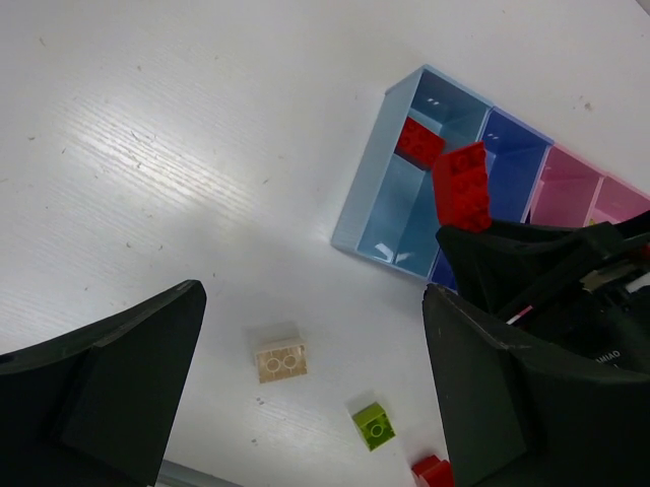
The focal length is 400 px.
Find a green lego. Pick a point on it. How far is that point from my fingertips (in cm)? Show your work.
Where the fingertips would meet: pixel (308, 291), depth ≈ 14.9 cm
Green lego: pixel (374, 423), depth ≈ 40.4 cm
Forward = object depth - fingertip depth = 40.4 - 14.9 = 25.5 cm
Right of the fingertips ≈ 5.6 cm
Down from the fingertips ≈ 16.3 cm
Distance = √(forward² + right² + down²) = √(25.5² + 5.6² + 16.3²) = 30.8 cm
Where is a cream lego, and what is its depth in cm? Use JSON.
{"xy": [279, 357], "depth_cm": 36.7}
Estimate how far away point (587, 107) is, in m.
0.470
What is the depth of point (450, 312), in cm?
11.4
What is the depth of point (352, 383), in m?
0.413
